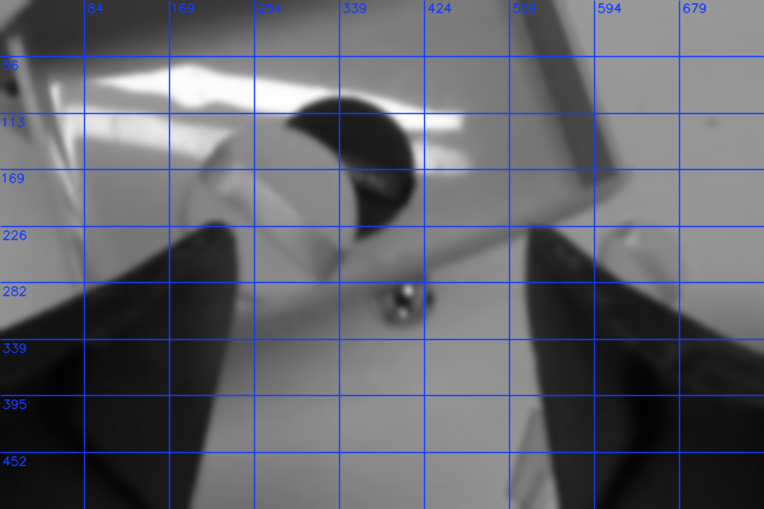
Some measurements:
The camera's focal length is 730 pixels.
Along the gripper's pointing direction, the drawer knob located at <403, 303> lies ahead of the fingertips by 3cm.
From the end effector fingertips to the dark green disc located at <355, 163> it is 11cm.
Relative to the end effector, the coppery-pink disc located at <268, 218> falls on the left.
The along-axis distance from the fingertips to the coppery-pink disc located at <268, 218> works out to 6cm.
